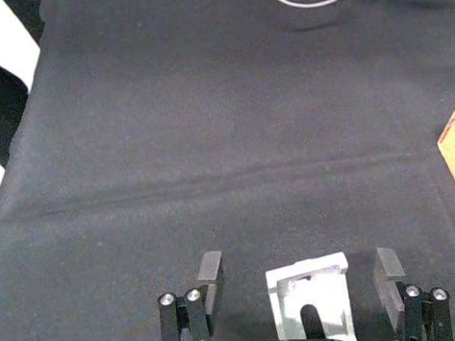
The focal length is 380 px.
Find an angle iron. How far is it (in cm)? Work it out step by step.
Pixel: (310, 291)
Edges: (271, 307), (348, 297)
Apparent size = √((348 - 271)² + (307 - 297)²) = 78 px
Real size ≈ 3.6 cm
Depth = focal length × real size / apparent size = 380 × 3.6 / 78 = 17.5 cm
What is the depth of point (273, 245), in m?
0.208
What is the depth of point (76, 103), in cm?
26.8
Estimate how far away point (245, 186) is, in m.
0.229
